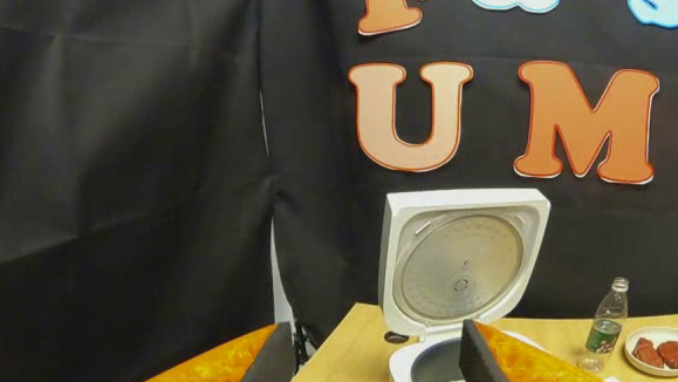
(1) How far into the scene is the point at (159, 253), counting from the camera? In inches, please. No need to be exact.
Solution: About 29 inches.
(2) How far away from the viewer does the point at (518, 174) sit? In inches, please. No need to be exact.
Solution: Estimated at 32 inches.
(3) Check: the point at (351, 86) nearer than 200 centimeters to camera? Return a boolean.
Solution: True
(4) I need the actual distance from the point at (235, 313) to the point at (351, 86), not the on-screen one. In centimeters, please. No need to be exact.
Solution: roughly 78 centimeters
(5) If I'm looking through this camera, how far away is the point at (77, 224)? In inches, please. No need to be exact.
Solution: 22 inches, roughly.
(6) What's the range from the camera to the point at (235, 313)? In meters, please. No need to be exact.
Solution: It's roughly 0.98 meters from the lens.
